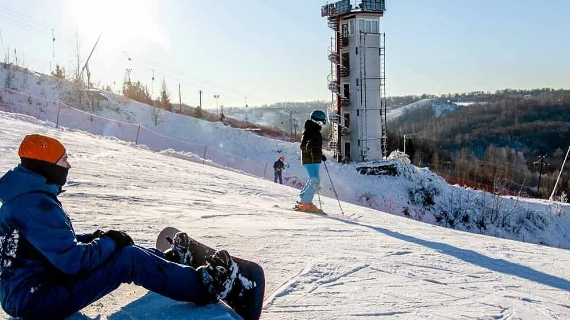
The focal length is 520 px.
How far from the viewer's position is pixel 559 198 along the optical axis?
36696 millimetres

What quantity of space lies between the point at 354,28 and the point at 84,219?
3065cm

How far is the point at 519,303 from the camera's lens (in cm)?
361

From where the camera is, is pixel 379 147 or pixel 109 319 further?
pixel 379 147

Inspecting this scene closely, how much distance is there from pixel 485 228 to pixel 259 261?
75.7 feet

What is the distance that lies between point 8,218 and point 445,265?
3546 millimetres

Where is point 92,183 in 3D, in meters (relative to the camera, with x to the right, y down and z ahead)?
(-2.94, 0.38, 7.96)

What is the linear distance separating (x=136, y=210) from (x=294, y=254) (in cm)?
261

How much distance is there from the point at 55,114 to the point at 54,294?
25463 mm

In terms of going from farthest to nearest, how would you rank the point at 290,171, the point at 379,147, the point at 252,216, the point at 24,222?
the point at 379,147 > the point at 290,171 > the point at 252,216 > the point at 24,222

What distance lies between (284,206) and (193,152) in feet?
57.8

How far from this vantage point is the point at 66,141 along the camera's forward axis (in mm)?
12300

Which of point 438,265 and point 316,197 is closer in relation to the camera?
point 438,265

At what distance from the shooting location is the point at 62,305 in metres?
2.71

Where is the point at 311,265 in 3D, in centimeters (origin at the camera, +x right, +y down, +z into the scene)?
(22, 88, 424)

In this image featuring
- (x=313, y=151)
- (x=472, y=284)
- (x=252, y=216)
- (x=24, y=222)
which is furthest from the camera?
(x=313, y=151)

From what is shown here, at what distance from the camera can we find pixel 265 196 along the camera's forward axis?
32.2 feet

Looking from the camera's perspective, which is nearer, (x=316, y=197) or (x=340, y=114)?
(x=316, y=197)

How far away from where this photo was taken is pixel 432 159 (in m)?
52.4

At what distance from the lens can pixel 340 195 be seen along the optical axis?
23.1 metres

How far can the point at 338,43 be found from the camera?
35.6 m

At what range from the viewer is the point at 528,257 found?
5448 mm

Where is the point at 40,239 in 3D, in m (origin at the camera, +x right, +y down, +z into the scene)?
(-1.22, 0.40, 2.57)
